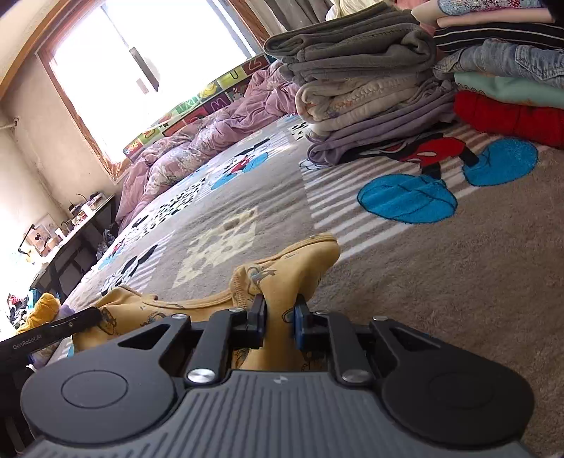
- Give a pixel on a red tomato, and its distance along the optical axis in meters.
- No red tomato in view, so I can't say.
- How far is the blanket located at column 441, row 282 from where the picture was taken? (Unit: meters) Tell me briefly.
- Looks like 0.147 metres.
